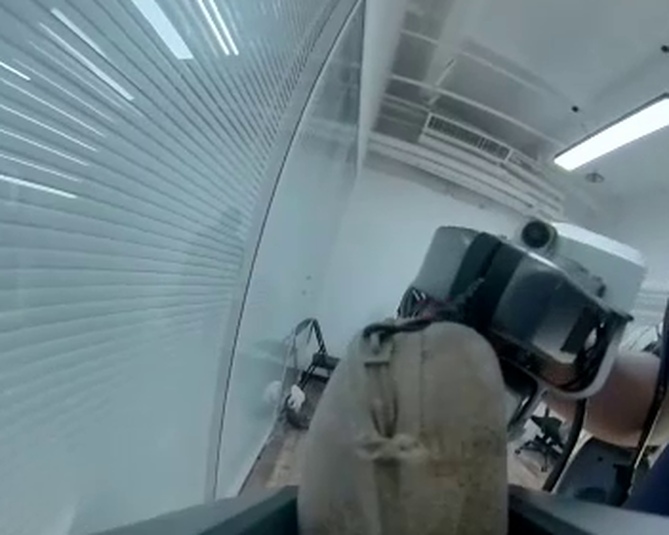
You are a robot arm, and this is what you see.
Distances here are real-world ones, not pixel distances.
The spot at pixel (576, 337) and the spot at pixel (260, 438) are 1.93 m apart.
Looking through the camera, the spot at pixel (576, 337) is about 0.09 m away.
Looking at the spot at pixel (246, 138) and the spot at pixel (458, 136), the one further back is the spot at pixel (458, 136).
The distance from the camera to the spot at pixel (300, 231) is 1.55 m.
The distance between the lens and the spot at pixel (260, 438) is 1.60 m.
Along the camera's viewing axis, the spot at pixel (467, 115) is 2.96 m out.
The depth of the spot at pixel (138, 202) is 0.46 m.
